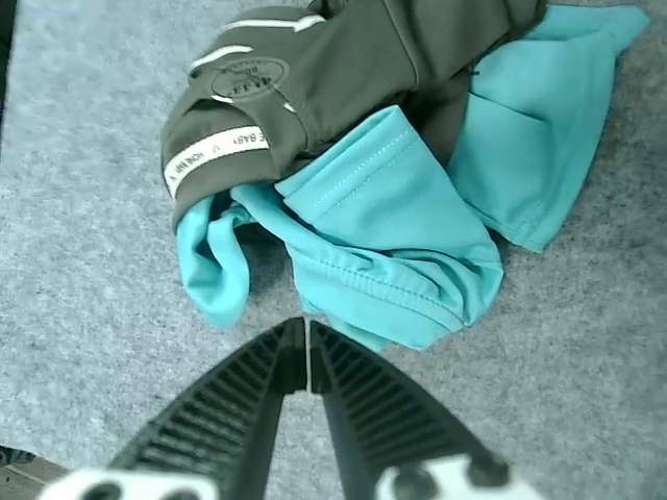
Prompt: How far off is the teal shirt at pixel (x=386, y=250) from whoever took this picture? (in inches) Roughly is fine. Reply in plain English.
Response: The teal shirt at pixel (x=386, y=250) has a depth from the camera of 9 inches.

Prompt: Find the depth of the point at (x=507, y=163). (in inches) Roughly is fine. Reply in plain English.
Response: From the look of it, the point at (x=507, y=163) is 9 inches from the camera.

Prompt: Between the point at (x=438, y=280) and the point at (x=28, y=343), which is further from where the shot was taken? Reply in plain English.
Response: From the camera's viewpoint, the farther of the point at (x=28, y=343) and the point at (x=438, y=280) is the point at (x=28, y=343).

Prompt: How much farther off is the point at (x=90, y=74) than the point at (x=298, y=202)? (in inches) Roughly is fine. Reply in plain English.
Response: With the point at (x=298, y=202) set to zero depth, the point at (x=90, y=74) sits at 4 inches.

